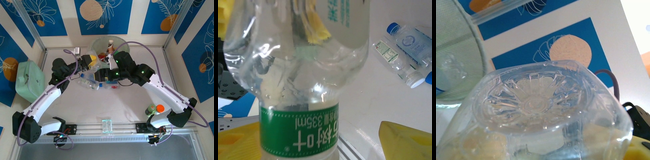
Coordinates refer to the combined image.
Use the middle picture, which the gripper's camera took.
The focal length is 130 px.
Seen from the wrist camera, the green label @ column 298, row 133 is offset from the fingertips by 1.3 cm left.
